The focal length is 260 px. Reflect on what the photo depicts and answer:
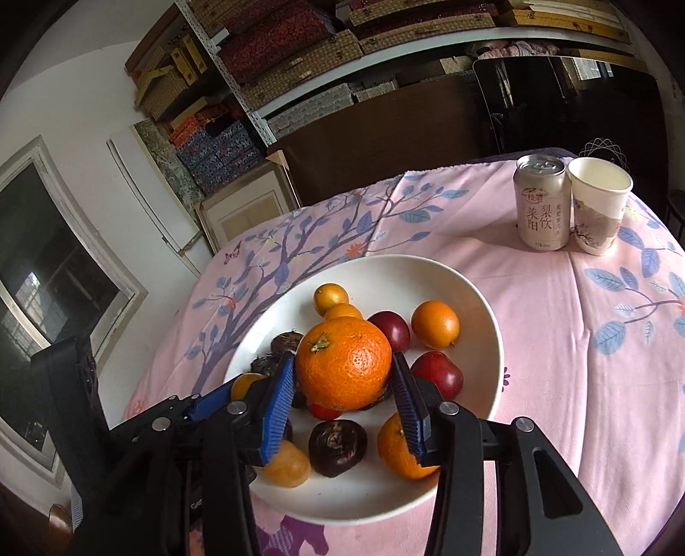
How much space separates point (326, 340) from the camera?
0.106 m

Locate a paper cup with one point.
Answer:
[600, 205]

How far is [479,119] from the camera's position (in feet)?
2.348

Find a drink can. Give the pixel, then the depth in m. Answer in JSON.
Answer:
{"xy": [543, 201], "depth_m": 0.183}

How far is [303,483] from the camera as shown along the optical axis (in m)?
0.161

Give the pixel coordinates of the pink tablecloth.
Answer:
(600, 342)

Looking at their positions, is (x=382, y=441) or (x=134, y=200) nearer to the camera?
(x=382, y=441)

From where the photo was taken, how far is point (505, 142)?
2.283 ft

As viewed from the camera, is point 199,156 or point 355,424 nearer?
point 355,424

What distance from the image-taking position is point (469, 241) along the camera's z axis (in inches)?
11.00

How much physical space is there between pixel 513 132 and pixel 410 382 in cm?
99.3

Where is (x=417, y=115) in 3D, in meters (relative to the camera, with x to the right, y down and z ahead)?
(0.269, -0.650, 0.788)

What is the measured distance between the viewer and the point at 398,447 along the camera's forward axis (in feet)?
0.418

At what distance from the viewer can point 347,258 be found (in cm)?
36.3

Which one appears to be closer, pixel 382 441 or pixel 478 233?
pixel 382 441

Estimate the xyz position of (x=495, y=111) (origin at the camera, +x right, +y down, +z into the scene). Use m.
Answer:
(0.511, -0.611, 0.631)

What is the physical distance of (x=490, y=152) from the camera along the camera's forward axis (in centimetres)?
78.1

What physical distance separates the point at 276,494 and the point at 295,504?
0.057ft

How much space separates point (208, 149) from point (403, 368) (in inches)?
59.93

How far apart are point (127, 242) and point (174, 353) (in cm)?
104.8
